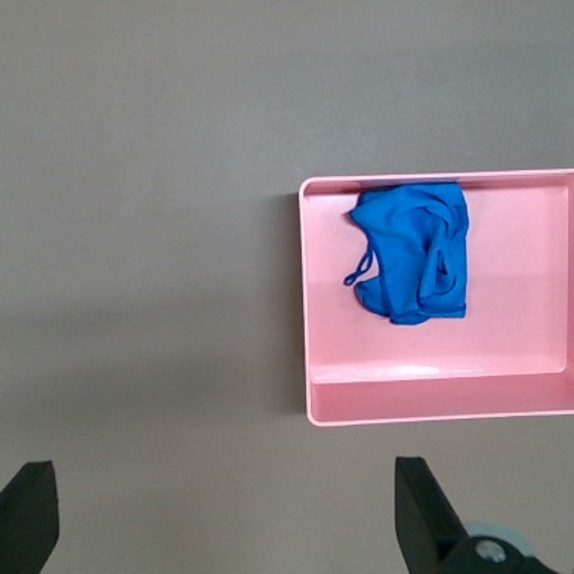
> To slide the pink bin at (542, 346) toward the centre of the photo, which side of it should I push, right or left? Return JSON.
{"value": "right"}
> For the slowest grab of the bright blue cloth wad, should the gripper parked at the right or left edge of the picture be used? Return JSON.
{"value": "left"}
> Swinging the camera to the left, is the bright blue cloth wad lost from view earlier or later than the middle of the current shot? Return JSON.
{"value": "earlier"}
